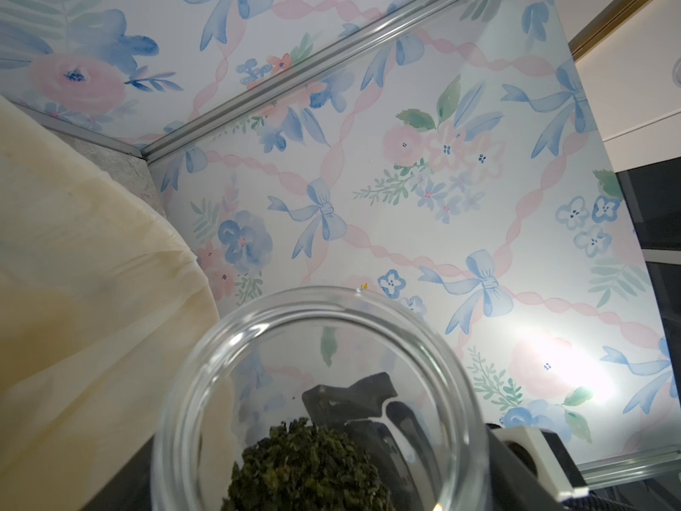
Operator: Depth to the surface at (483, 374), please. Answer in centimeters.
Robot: 65.7
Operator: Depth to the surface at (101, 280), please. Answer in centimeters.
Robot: 20.1
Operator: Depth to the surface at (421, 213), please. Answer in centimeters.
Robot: 65.1
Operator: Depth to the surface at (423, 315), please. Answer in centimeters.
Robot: 66.2
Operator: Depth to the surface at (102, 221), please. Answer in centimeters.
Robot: 17.2
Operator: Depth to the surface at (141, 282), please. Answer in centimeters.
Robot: 20.8
